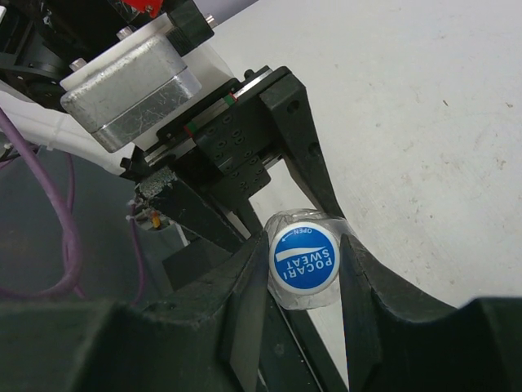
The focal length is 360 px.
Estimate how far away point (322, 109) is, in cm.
59.4
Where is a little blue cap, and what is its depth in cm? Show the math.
Position in the image: (304, 249)
Edges: (304, 222), (304, 294)
Size in the image = 294 - 222 = 72 px
Actual size: about 2.8 cm
Depth = focal length * actual size / size in the image = 360 * 2.8 / 72 = 14.0 cm
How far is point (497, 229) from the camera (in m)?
0.486
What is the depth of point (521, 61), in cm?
55.0
